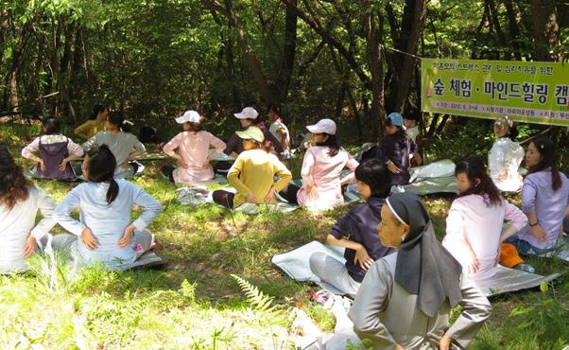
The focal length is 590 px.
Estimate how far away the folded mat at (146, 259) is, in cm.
507.4
